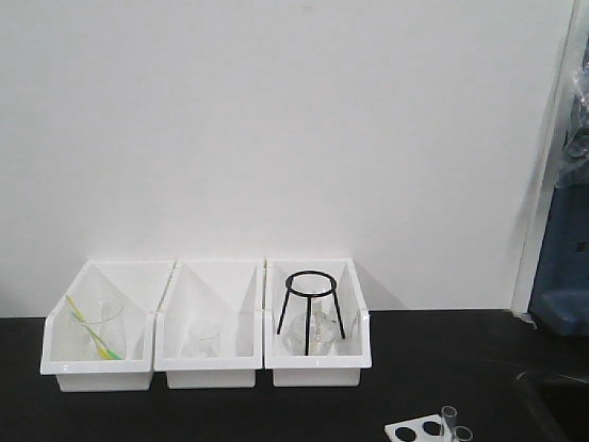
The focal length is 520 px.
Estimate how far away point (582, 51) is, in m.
0.787
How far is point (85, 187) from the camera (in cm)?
88.3
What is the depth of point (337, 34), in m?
0.789
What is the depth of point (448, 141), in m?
0.865
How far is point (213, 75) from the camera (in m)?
0.810
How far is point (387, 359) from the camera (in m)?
0.872
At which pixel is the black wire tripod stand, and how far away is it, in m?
(309, 284), 0.945 m
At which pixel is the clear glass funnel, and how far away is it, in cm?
(109, 334), 91.4 cm
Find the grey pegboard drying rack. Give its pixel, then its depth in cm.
(581, 288), 94.6 cm
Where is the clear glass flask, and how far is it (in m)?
(324, 332), 0.863 m
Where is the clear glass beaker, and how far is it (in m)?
(203, 333), 0.903 m
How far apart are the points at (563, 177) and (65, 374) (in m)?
0.800
